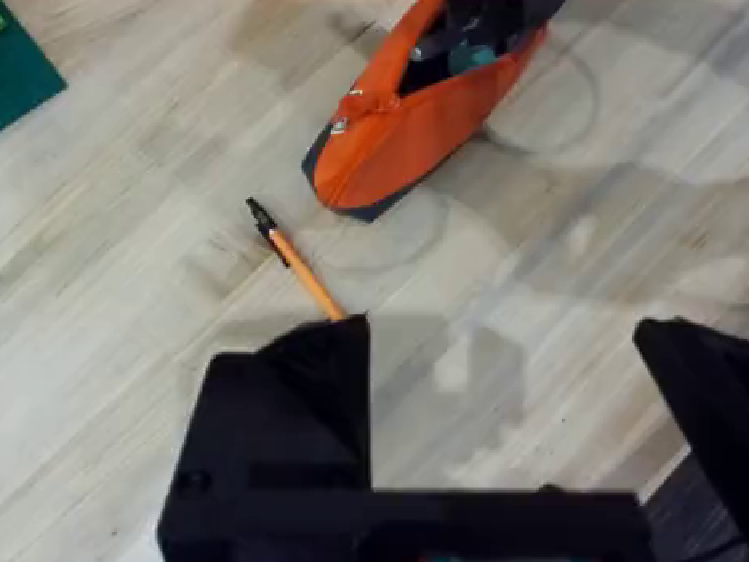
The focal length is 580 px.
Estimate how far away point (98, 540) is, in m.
0.44
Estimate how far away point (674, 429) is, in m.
0.49
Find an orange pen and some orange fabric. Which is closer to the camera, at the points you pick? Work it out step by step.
Orange pen: at (271, 232), depth ~ 46.9 cm
Orange fabric: at (405, 130), depth ~ 41.4 cm
Comparison: 41.4 < 46.9
Answer: orange fabric
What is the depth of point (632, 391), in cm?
48.7
